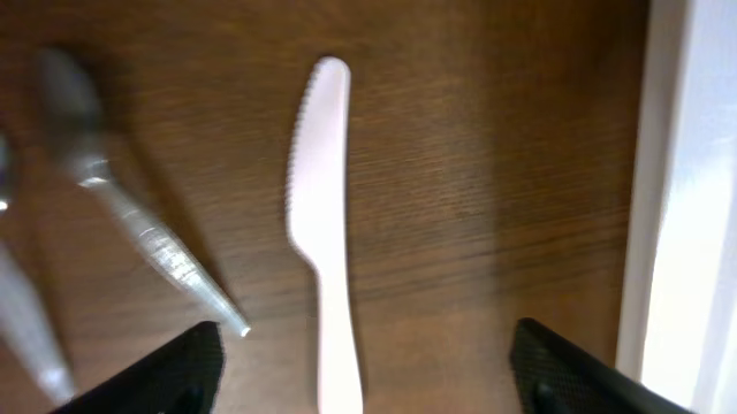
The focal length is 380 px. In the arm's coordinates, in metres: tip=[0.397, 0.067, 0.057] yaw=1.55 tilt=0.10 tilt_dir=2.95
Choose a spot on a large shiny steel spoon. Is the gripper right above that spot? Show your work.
Large shiny steel spoon: at (73, 108)
Going straight down, the gripper lands at: (364, 234)
Offset right in the image ≈ -0.105 m
Offset up in the image ≈ 0.051 m
Image right, in the arm's axes = (cos(yaw), sin(yaw)) = (cos(1.55), sin(1.55)) = (0.021, 1.000)
Image up, in the arm's axes = (-sin(yaw), cos(yaw)) = (-1.000, 0.021)
Move = offset right × image right + offset up × image up = -0.105 × (0.021, 1.000) + 0.051 × (-1.000, 0.021) = (-0.053, -0.104) m
Target = tip + move = (0.397, 0.067) + (-0.053, -0.104) = (0.344, -0.037) m
Length of the move = √((-0.053)² + (-0.104)²) = 0.117 m
Lined up (within 0.02 m)? 0.117 ≥ 0.02, so no
